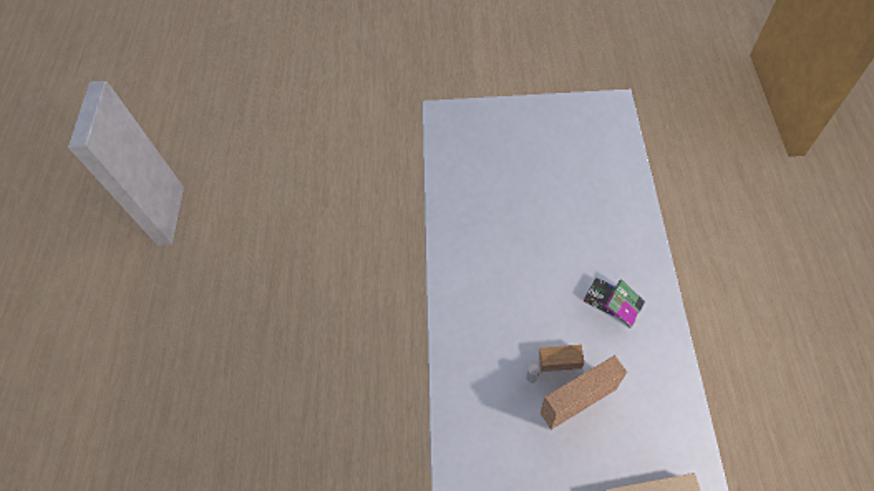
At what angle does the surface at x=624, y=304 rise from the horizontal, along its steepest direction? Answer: ~34 degrees.
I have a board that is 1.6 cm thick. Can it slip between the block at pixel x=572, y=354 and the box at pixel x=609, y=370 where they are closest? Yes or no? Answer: Yes.
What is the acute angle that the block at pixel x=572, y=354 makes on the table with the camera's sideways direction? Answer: ~3 degrees.
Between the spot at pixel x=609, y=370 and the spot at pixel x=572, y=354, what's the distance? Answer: ~10.4 cm.
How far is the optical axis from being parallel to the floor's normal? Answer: ~31 degrees.
